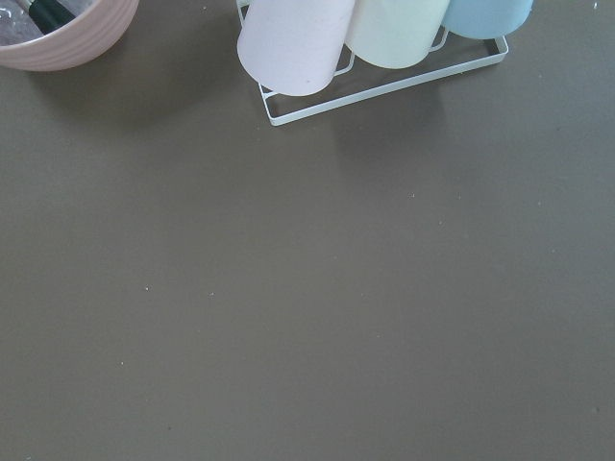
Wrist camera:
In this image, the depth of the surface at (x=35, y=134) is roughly 0.423m.
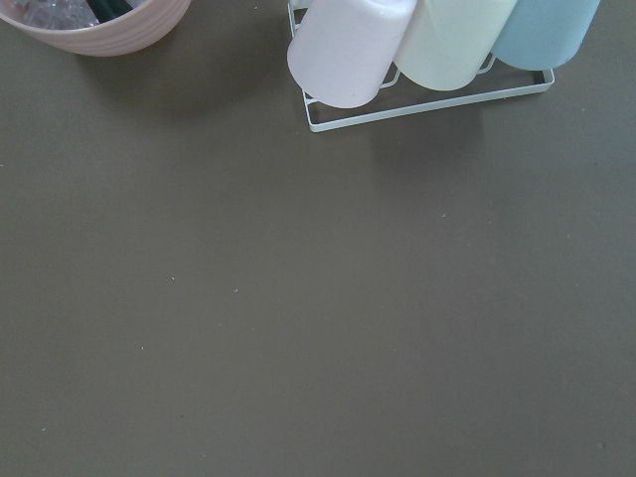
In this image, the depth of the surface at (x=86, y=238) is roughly 0.424m.
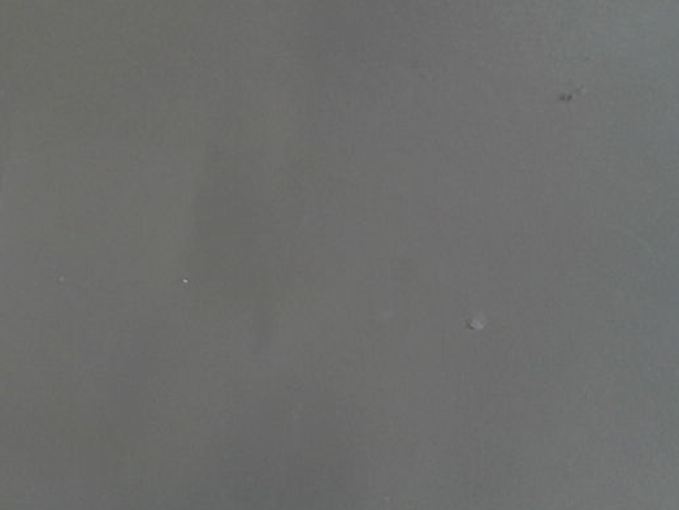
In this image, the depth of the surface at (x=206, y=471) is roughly 0.248m.
